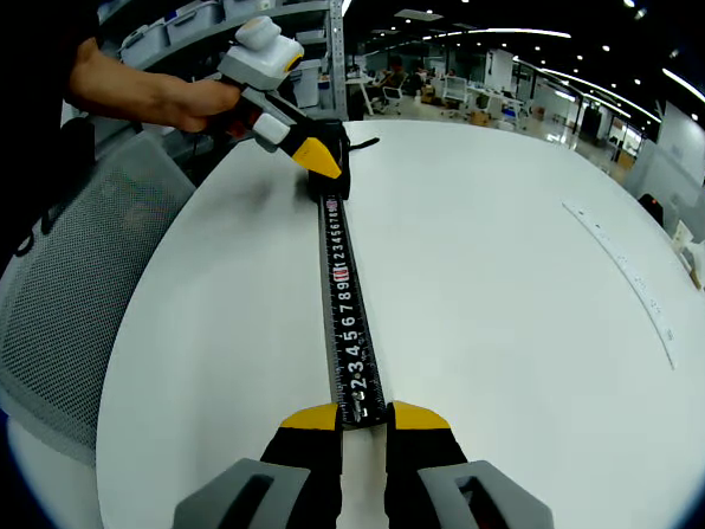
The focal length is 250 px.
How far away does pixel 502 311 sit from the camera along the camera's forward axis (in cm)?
16.0

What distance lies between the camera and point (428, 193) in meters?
0.28

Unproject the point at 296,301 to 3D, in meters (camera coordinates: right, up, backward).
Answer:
(-0.041, -0.026, -0.178)

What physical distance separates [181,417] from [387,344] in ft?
0.49

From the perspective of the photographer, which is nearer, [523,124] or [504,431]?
[504,431]

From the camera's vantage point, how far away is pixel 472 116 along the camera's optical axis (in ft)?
11.24

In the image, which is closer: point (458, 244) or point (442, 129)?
point (458, 244)

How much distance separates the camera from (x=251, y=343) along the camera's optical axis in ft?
0.51

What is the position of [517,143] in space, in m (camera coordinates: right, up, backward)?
(0.430, 0.333, -0.505)

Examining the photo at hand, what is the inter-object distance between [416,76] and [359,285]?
215.01 inches

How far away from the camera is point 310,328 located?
0.531 ft

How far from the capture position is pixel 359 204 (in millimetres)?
267

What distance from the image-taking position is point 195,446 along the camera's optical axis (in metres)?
0.10

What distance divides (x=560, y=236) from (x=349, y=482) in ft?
1.05

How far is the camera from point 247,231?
247 mm

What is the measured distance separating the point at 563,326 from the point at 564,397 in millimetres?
62

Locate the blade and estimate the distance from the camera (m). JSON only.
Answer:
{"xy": [342, 309], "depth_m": 0.156}

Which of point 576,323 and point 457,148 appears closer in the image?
point 576,323
